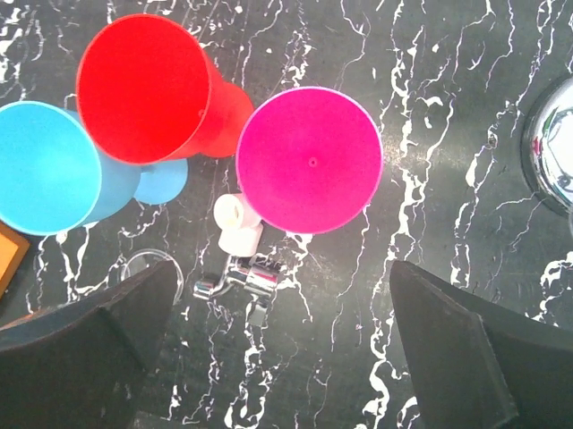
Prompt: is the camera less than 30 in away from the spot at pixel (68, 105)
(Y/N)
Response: Y

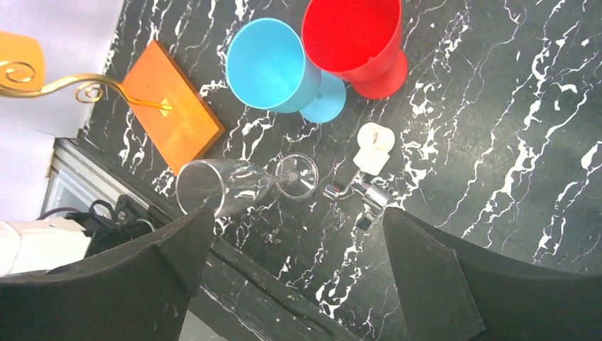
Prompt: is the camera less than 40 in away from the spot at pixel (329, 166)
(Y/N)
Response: Y

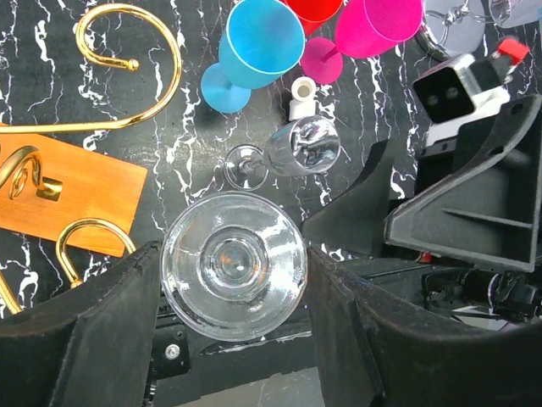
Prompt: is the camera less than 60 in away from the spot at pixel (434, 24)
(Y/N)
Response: Y

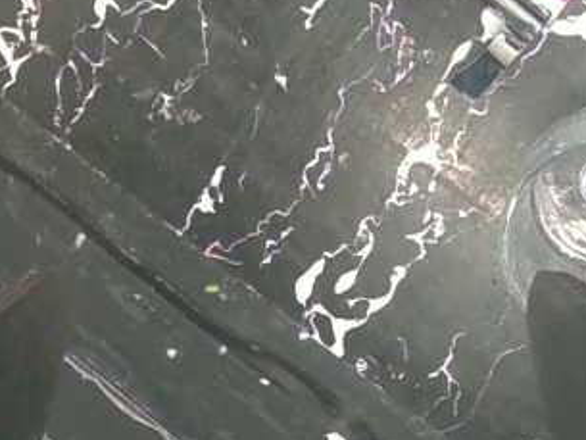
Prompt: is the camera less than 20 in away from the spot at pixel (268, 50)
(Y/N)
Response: Y

